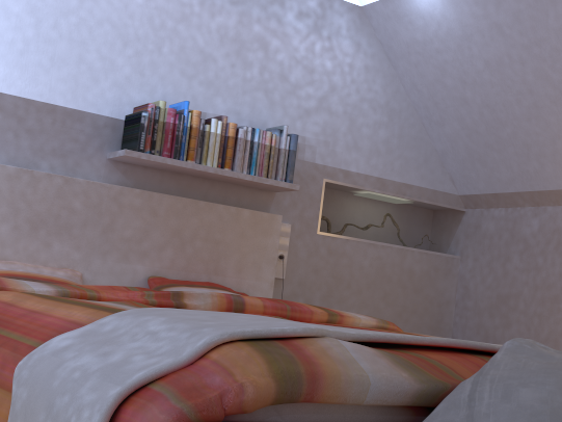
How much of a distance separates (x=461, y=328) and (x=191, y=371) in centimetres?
412

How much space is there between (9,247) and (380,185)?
2.08 m

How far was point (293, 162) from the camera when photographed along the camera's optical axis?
15.1 ft

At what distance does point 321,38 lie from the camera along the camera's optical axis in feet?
16.2

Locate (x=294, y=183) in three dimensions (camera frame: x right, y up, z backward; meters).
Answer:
(0.07, 0.14, -4.85)

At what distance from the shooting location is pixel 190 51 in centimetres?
456

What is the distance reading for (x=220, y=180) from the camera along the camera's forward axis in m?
4.58

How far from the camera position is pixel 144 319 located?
1.71m

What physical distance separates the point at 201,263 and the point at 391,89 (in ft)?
5.09

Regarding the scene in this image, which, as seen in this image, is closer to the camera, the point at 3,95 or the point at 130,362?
the point at 130,362

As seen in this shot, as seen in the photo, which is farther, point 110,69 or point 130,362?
point 110,69

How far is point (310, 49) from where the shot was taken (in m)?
4.91

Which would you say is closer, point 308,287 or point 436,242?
point 308,287

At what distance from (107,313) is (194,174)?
253cm

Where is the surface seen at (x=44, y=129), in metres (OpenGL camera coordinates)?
(-1.05, 0.36, -4.19)

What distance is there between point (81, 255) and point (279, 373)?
2.91m

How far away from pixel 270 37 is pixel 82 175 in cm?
123

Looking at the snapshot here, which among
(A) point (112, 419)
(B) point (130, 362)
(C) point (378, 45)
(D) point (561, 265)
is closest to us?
(A) point (112, 419)

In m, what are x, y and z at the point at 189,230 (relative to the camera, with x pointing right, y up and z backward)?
(-0.43, -0.09, -4.42)

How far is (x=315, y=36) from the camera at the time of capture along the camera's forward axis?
4.93 metres

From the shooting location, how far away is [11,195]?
4004 mm

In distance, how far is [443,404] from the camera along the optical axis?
1.44 m

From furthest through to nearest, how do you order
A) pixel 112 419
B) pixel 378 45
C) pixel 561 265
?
pixel 378 45 > pixel 561 265 > pixel 112 419
